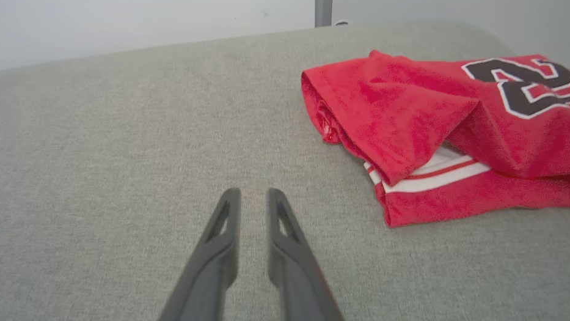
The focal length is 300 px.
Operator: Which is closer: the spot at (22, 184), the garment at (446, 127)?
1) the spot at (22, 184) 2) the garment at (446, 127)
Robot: 2) the garment at (446, 127)
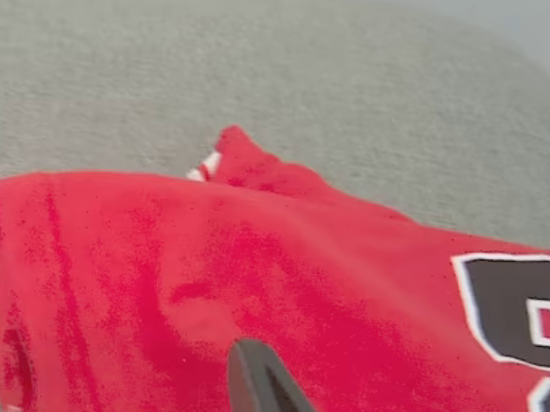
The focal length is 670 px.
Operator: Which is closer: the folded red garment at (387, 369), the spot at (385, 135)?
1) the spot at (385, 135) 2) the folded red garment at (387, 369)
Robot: 2) the folded red garment at (387, 369)
